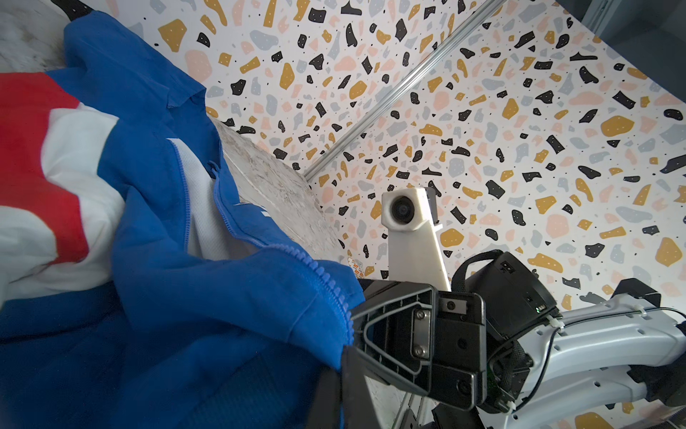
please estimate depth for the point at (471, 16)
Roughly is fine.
Roughly 78 centimeters from the viewpoint.
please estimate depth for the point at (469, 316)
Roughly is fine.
Roughly 17 centimeters from the viewpoint.
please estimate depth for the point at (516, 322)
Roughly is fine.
Roughly 20 centimeters from the viewpoint.
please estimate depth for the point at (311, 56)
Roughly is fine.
Roughly 62 centimeters from the viewpoint.
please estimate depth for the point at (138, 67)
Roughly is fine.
Roughly 35 centimeters from the viewpoint.
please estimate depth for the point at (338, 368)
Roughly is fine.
Roughly 8 centimeters from the viewpoint.
